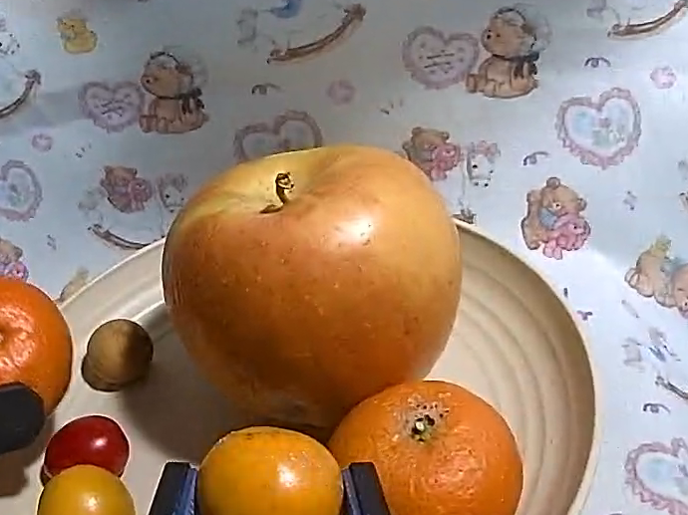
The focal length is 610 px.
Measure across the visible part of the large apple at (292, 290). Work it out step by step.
True size ≈ 8.0 cm
Edges: (186, 349), (443, 207)
Size in pixels = √((443 − 186)² + (349 − 207)²) = 294 px
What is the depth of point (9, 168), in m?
0.266
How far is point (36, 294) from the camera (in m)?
0.181
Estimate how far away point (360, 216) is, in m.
0.143
